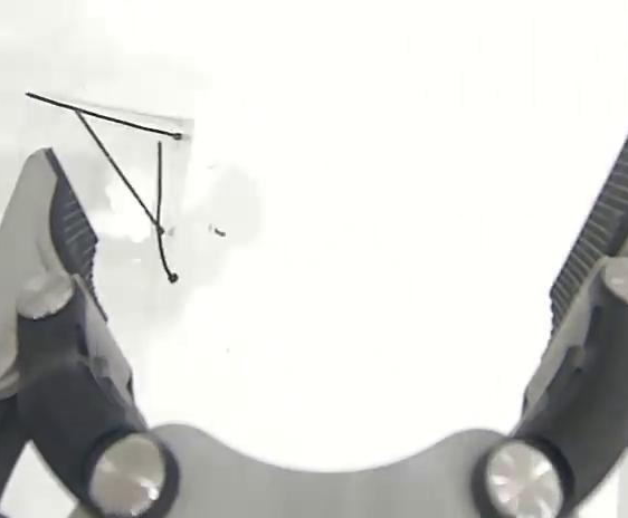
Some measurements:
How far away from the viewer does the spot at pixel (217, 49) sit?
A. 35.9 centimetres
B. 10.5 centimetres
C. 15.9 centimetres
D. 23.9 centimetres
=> A
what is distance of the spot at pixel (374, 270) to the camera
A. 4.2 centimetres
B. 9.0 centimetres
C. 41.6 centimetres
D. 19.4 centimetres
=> C
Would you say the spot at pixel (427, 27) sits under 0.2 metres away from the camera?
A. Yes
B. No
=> B
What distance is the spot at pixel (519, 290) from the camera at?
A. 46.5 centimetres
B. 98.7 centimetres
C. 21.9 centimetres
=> A
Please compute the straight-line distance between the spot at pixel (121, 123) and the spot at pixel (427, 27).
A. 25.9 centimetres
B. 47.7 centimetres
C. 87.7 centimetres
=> A
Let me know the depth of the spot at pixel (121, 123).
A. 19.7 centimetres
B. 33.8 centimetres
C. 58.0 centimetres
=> B
